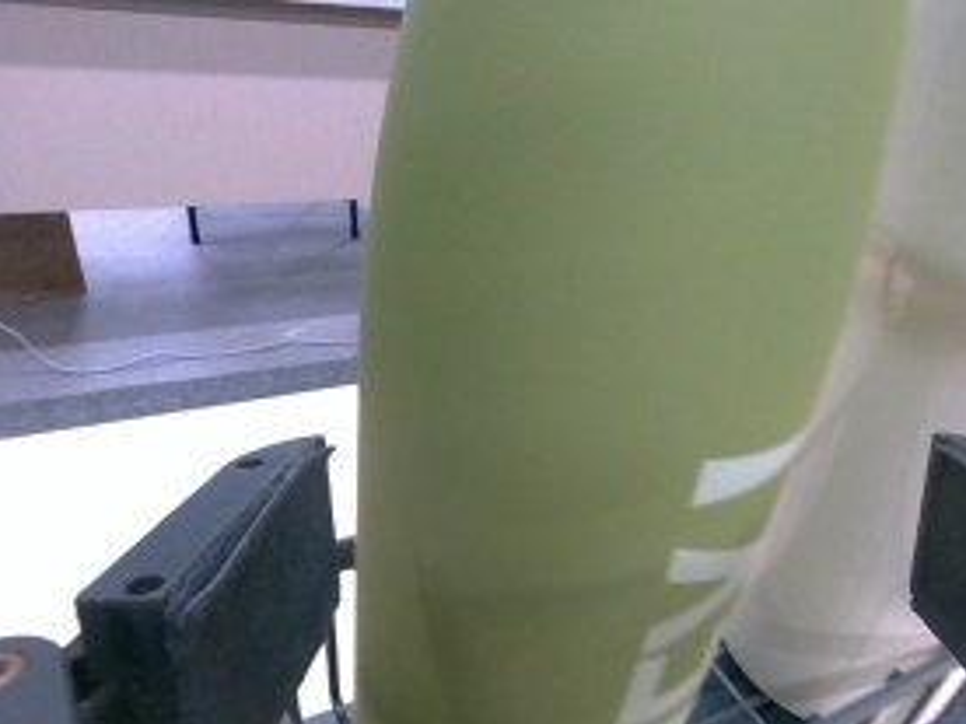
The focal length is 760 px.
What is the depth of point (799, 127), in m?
0.080
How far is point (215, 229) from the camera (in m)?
2.146
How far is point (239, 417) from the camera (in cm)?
38.4
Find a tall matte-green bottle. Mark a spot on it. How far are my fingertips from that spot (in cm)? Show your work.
Where the fingertips would meet: pixel (632, 470), depth ≈ 11.4 cm
Tall matte-green bottle: pixel (624, 169), depth ≈ 7.8 cm
Forward = object depth - fingertip depth = 7.8 - 11.4 = -3.6 cm
Right of the fingertips ≈ -0.4 cm
Down from the fingertips ≈ -3.3 cm
Total distance = sqrt(forward^2 + right^2 + down^2) = sqrt((-3.6)^2 + (-0.4)^2 + (-3.3)^2) = 4.9 cm
